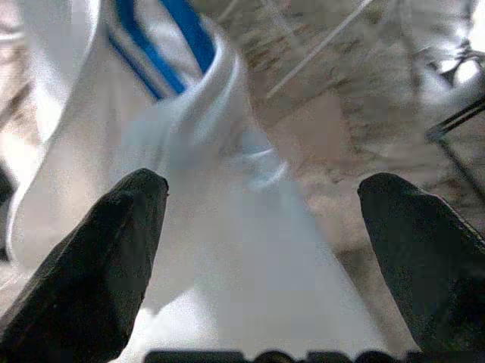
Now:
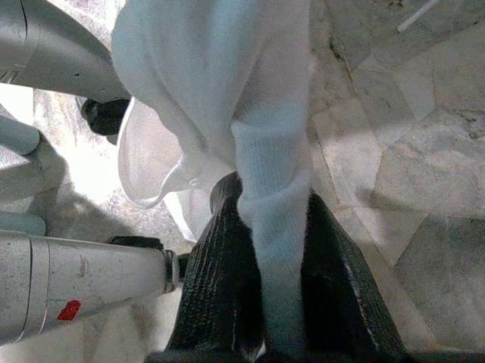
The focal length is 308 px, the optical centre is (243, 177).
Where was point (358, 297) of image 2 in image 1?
on the gripper
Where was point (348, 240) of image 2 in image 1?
on the gripper
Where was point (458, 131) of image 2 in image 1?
[322, 180]
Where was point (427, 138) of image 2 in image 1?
[300, 188]
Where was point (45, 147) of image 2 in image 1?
out of view
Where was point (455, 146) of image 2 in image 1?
[322, 192]
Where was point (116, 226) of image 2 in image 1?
out of view
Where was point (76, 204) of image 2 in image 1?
out of view
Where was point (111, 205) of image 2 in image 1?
out of view
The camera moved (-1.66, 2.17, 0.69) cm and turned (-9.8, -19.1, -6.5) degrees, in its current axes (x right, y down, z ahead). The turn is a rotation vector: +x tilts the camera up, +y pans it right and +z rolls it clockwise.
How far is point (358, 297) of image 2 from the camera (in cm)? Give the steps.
Match in image 1: it moves with the camera, so can't triangulate
Depth by eye ≈ 5.4 cm
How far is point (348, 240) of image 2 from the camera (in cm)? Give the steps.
Match in image 1: it moves with the camera, so can't triangulate
Depth by eye ≈ 6.5 cm
